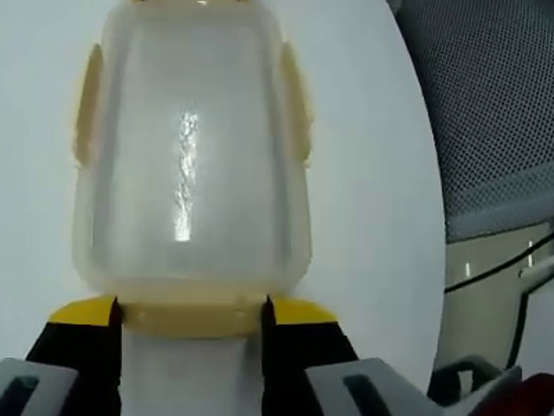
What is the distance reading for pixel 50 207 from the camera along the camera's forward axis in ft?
0.427

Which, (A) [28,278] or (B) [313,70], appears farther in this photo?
(B) [313,70]

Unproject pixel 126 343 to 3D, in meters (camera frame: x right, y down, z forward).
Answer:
(-0.075, 0.077, 0.133)

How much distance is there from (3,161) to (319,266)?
20.6 centimetres

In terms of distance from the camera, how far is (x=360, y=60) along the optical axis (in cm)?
19.9

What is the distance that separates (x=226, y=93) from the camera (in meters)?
0.143

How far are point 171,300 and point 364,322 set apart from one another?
11.8 cm

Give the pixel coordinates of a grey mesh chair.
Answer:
(503, 89)

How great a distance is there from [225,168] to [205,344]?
0.310 ft

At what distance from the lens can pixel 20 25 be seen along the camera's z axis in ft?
0.433

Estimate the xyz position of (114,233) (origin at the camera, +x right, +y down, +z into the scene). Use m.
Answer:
(-0.073, 0.014, 0.119)

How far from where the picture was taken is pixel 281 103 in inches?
5.78

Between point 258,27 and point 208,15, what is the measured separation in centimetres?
3.2

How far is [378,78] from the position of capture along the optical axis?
200 millimetres

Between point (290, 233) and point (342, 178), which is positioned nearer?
point (290, 233)

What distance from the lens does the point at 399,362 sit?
0.172 m

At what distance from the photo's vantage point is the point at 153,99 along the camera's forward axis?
13.2 cm

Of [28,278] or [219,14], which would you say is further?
[219,14]
